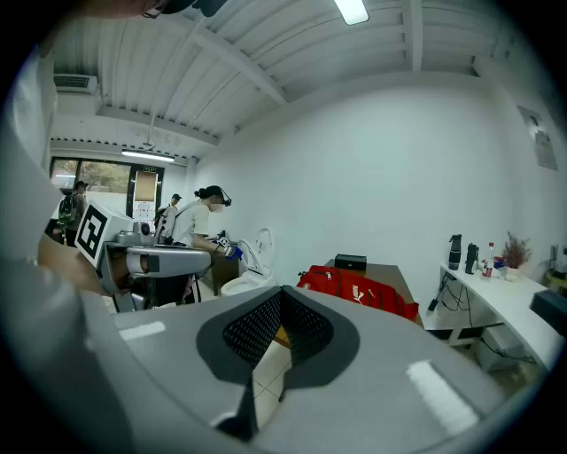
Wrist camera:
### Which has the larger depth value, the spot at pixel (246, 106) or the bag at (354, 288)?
The spot at pixel (246, 106) is deeper.

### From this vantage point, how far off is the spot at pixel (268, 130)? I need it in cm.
Its depth is about 167.2 centimetres.

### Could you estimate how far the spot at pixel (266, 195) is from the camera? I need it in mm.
Roughly 1685 millimetres from the viewpoint.

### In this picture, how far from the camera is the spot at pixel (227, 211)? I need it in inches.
Roughly 87.0 inches.

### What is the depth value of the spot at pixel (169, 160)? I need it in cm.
Approximately 237.7 centimetres.

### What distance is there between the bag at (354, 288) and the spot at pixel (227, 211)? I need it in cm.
Estimated: 220.8 centimetres.

